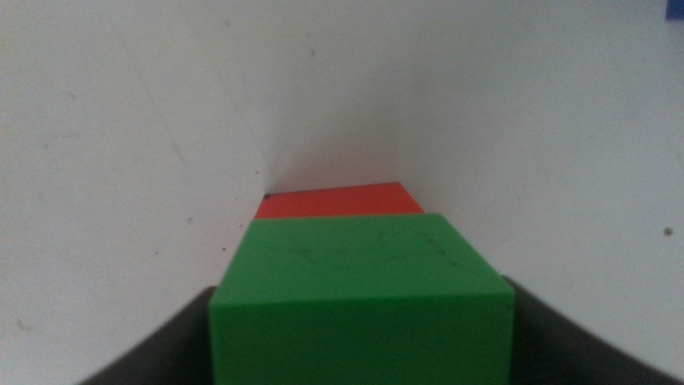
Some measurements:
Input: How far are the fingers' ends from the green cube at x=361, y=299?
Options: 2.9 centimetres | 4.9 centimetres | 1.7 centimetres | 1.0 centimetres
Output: 2.9 centimetres
